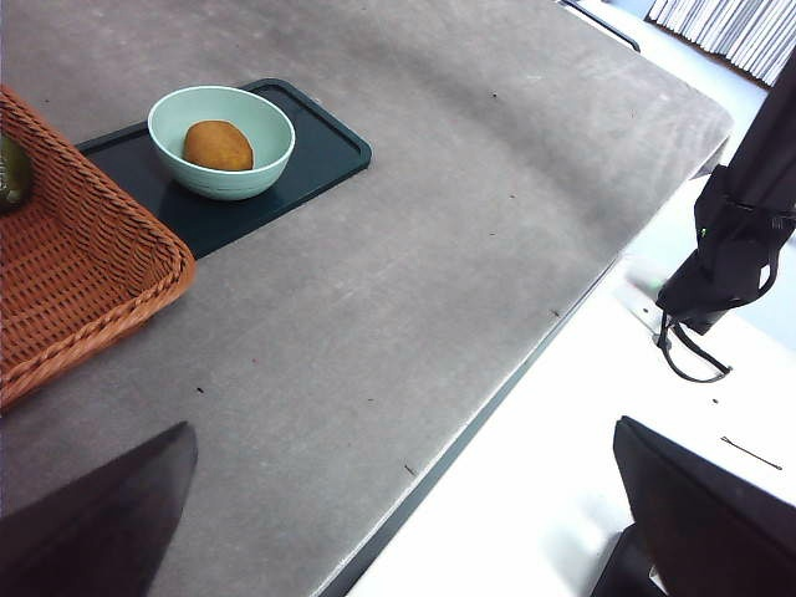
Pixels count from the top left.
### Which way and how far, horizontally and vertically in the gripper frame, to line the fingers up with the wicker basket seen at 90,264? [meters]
The in-plane displacement from the gripper axis to the wicker basket seen at 90,264 amounts to 0.240 meters to the left and 0.054 meters down.

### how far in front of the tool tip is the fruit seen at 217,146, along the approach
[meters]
0.395 meters or so.

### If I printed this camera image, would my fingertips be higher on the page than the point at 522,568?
Yes.

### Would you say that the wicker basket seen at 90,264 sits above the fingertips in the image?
Yes.

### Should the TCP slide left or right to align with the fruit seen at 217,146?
Left for the fruit seen at 217,146.

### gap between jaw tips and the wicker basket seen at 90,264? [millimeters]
The fingertips are 391 millimeters from the wicker basket seen at 90,264.

